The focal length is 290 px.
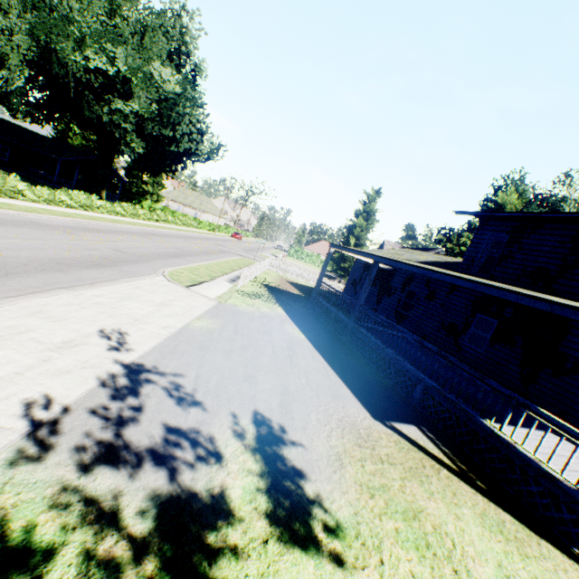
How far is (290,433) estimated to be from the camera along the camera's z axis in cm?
586

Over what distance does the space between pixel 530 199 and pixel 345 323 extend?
5308 centimetres

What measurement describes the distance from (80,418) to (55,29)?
27.9m

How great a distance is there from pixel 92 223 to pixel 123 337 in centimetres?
1858

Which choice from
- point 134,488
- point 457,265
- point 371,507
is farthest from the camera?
point 457,265

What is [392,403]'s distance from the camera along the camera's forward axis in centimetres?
908

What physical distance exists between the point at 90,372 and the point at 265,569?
4426 millimetres

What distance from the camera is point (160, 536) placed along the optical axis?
327cm

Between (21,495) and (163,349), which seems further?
(163,349)

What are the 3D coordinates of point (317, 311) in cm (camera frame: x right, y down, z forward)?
(173, 134, 1756)

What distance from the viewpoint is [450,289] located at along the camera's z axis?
15320 millimetres

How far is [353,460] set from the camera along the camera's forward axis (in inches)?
227

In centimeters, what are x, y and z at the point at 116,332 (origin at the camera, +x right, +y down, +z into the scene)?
(-430, 107, 719)

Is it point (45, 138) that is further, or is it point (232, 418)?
point (45, 138)

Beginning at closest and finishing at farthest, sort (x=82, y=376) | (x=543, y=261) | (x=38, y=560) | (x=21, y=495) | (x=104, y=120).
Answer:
(x=38, y=560) → (x=21, y=495) → (x=82, y=376) → (x=543, y=261) → (x=104, y=120)

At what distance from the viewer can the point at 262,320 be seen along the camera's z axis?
12672 mm

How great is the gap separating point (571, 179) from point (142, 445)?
2546 inches

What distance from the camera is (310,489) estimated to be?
4664mm

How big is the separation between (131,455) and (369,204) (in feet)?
154

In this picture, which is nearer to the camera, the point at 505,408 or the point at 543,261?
the point at 505,408

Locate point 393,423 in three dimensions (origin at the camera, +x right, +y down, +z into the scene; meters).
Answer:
(2.79, 3.61, 7.79)

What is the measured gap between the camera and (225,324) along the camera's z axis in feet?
34.8

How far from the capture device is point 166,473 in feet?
13.3
